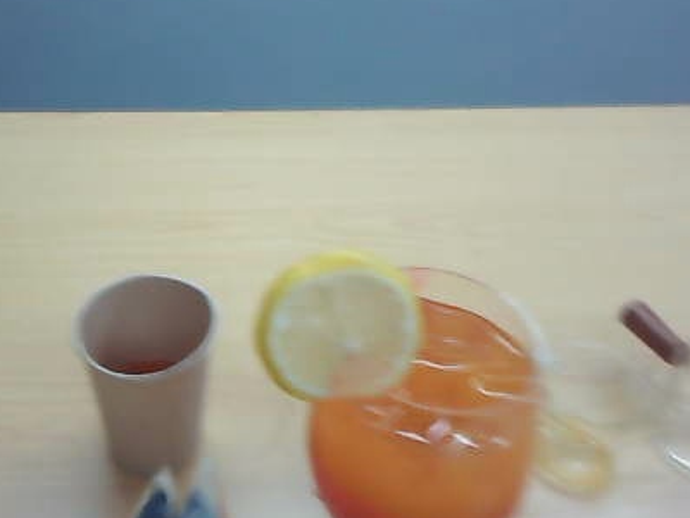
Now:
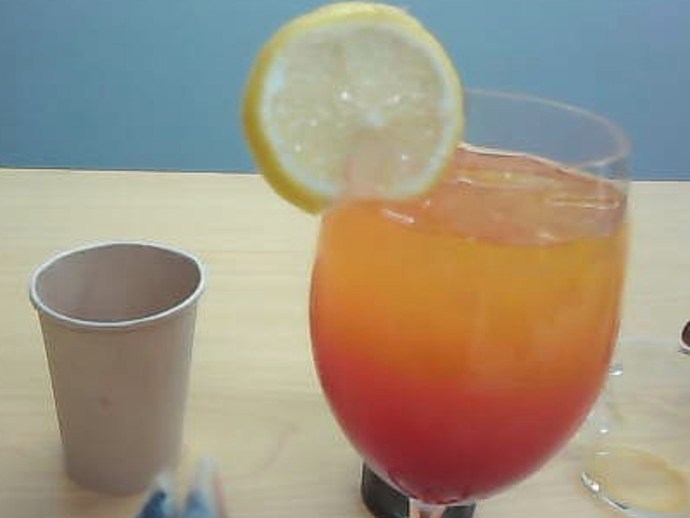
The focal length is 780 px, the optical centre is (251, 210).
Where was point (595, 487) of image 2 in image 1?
hidden
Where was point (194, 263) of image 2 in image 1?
[207, 303]
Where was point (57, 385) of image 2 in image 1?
[101, 407]
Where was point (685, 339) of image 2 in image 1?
[622, 320]
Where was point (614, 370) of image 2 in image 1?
[564, 338]
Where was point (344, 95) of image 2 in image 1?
[332, 327]
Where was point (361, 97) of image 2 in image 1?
[345, 328]
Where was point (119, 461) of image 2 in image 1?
[153, 458]
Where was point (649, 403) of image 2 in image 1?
[589, 372]
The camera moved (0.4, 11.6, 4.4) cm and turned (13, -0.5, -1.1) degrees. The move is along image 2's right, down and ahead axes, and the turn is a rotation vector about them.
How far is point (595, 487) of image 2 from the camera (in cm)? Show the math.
Match in image 1: hidden, so can't triangulate
Estimated depth ~ 36.3 cm
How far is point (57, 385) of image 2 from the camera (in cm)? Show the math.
Match in image 1: (101, 407)
Lens distortion: small
Corrected for the turn = (101, 407) rotated by (-13, 0.5, 1.1) degrees = (89, 607)
Parallax in y = 607 - 385 = 222 px
Pixels from centre = 607 - 210 = 397 px
Depth = (focal length * move down - pixels from centre * move ahead) / parallax = (780 * 11.6 - 397 * 4.4) / 222 = (9048 - 1746.8) / 222 = 7301.2 / 222 = 32.9 cm
